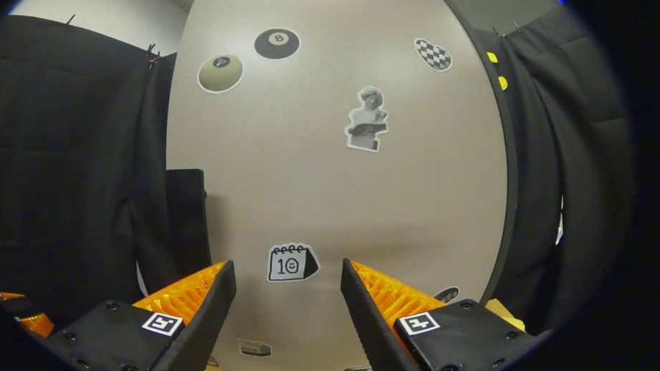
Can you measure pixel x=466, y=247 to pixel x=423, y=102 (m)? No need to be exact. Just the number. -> 0.17
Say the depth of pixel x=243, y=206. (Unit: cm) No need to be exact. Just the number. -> 18
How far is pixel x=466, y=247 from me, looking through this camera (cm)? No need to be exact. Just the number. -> 20
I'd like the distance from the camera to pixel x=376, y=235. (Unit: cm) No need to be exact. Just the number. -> 19
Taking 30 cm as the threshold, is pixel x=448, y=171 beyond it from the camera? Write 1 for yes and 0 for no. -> 0
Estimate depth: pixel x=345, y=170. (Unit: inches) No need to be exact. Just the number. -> 7
